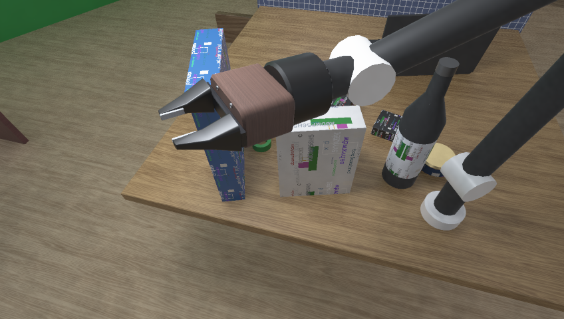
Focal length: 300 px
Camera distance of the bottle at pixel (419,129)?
54.3 centimeters
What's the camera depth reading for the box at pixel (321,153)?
56.7 centimeters
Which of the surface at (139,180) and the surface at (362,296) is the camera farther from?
the surface at (362,296)
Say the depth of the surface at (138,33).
249.8 centimeters
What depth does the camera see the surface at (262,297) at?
113.7 centimeters
